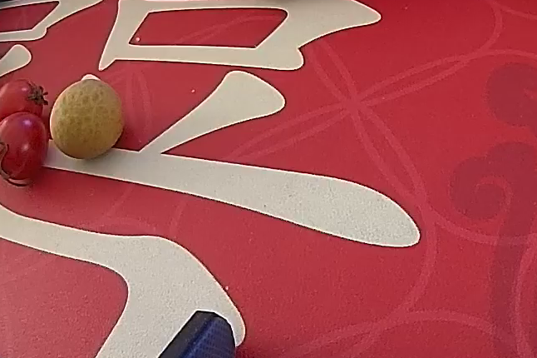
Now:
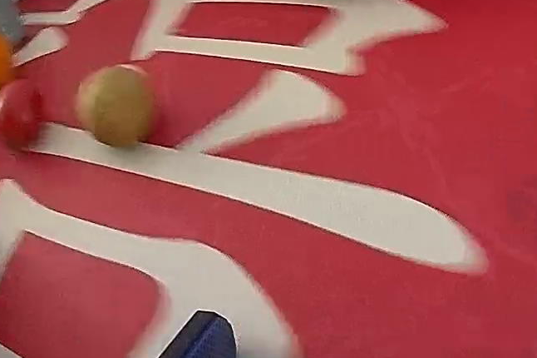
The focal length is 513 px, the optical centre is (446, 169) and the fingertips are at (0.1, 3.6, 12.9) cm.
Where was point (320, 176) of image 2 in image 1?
[276, 168]
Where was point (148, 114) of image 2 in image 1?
[112, 120]
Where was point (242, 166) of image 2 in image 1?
[201, 164]
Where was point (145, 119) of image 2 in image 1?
[109, 125]
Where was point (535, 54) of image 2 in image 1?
[482, 43]
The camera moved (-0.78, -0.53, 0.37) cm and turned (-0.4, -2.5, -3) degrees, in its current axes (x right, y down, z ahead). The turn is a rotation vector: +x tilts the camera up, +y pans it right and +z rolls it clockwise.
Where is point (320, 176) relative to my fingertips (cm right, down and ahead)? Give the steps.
Same point in image 1: (276, 168)
Lens distortion: too large to triangulate
Depth ≈ 14.2 cm
Right of the camera = (x - centre x) * depth / focal length = (320 - 446) * 14.2 / 513 = -3.5 cm
Down from the camera = (y - centre y) * depth / focal length = (176 - 169) * 14.2 / 513 = 0.2 cm
From the fingertips = (right, down, depth) - fingertips = (-3.5, 0.2, 14.2) - (0.1, 3.6, 12.9) = (-3.6, -3.4, 1.3) cm
Would closing now pinch that exact spot? no
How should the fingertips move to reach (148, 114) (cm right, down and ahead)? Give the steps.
Same point in image 1: (112, 120)
Lens distortion: too large to triangulate
Depth ≈ 14.1 cm
Right of the camera ≈ -9.3 cm
Down from the camera ≈ -1.7 cm
From the fingertips = (right, down, depth) - fingertips = (-9.3, -1.7, 14.1) - (0.1, 3.6, 12.9) = (-9.4, -5.3, 1.2) cm
Would closing now pinch that exact spot? no
